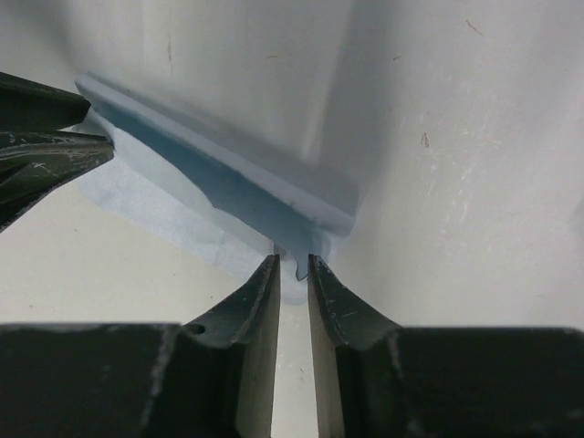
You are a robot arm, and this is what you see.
**Question:** Give me the range from the camera to the spot at <562, 85>. (in inches) Reply in plain English.
**Answer:** The camera's distance to the spot at <562, 85> comes out to 4.9 in.

**Question:** I'd like the distance from the camera to the spot at <110, 359>. (in inches) Reply in plain English.
**Answer:** The depth of the spot at <110, 359> is 1.3 in.

**Question:** What's the camera's distance to the spot at <333, 145>, in inches? Reply in plain English.
**Answer:** The depth at the spot at <333, 145> is 6.0 in.

**Question:** How far does the camera sit from the spot at <144, 109>, in inches? Reply in plain English.
**Answer:** The spot at <144, 109> lies at roughly 6.5 in from the camera.

**Question:** How far is the spot at <562, 85> away from the spot at <110, 359>, in inches? Reply in plain English.
**Answer:** Straight-line distance, the spot at <562, 85> to the spot at <110, 359>: 6.2 in.

**Question:** Say whether the spot at <67, 119> is located less than 3 in from the camera that shot this. Yes or no?
**Answer:** No

